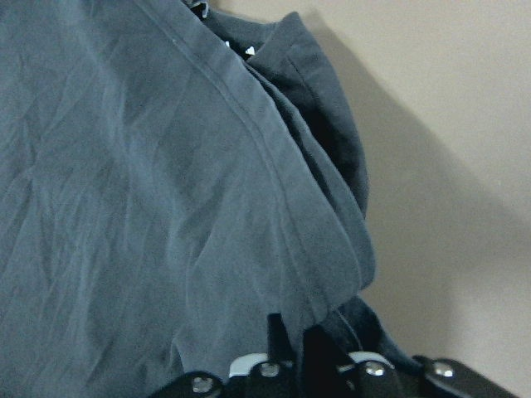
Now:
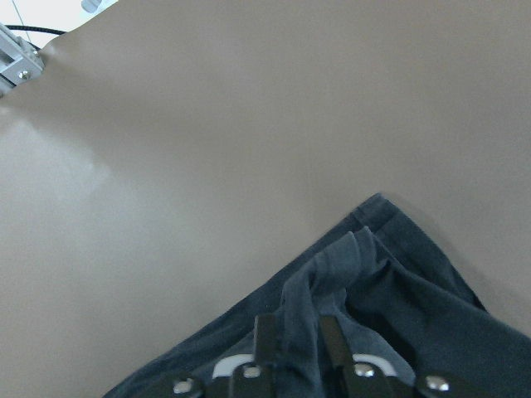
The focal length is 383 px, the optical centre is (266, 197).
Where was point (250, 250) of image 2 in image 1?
out of view
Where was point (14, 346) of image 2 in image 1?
out of view
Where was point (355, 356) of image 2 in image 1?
on the gripper
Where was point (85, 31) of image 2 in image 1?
out of view
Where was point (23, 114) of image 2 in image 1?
out of view
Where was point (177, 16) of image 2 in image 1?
out of view
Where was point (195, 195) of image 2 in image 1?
out of view
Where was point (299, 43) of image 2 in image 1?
out of view
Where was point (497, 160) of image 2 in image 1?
out of view
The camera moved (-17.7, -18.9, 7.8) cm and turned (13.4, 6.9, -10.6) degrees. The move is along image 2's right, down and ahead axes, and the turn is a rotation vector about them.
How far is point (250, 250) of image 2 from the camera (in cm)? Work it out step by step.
Same point in image 1: out of view, so can't triangulate
Estimated depth ≈ 28.8 cm
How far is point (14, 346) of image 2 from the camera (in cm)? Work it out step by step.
Same point in image 1: out of view, so can't triangulate
Estimated depth ≈ 30.5 cm
